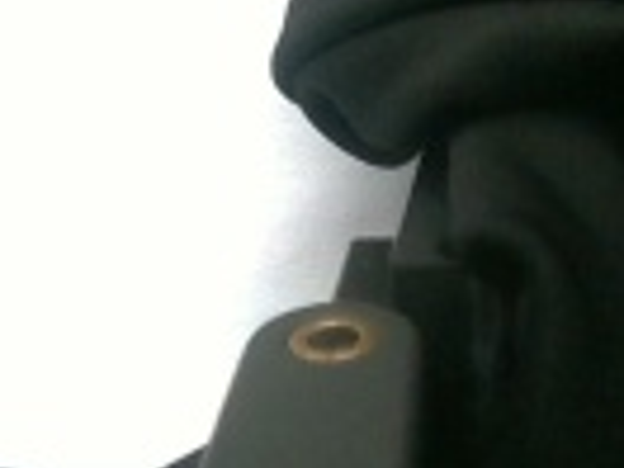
> I want to know how far the black garment at x=579, y=342 is from the camera. I need it in centimetres.
8.2cm.
> Is the separation between the point at x=512, y=139 and the camera under 20cm? (Y/N)
Y.
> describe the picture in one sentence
A blurry close-up shows dark folded fabric on the right and a grey rounded piece with a brass-coloured ring near the bottom, against a bright white background.
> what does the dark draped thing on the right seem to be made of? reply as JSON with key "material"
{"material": "fabric"}
> What's the depth to the point at x=522, y=248 (centimetres)?
8.4cm.
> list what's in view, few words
dark cloth, grey rounded piece with a metal-rimmed hole, bright white background
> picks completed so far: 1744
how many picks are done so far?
1744 picks are done so far.
